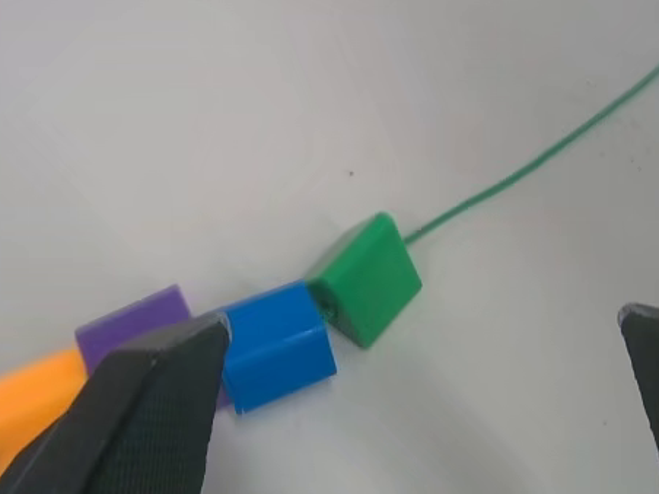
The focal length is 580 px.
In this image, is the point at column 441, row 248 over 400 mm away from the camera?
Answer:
No
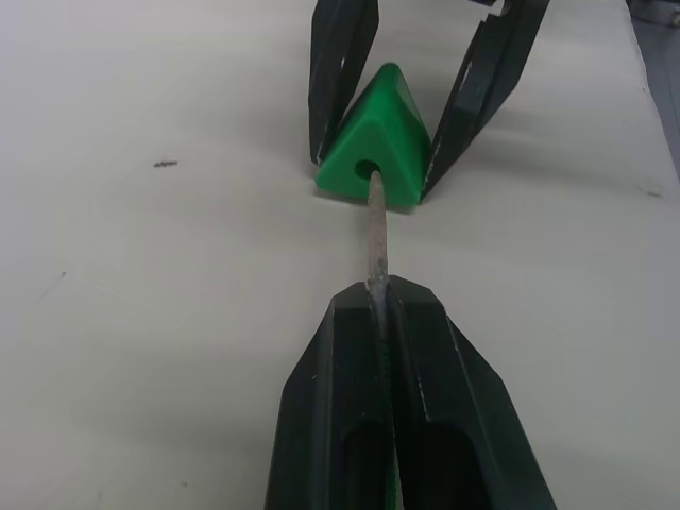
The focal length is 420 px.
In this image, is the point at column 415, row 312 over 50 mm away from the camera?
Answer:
Yes
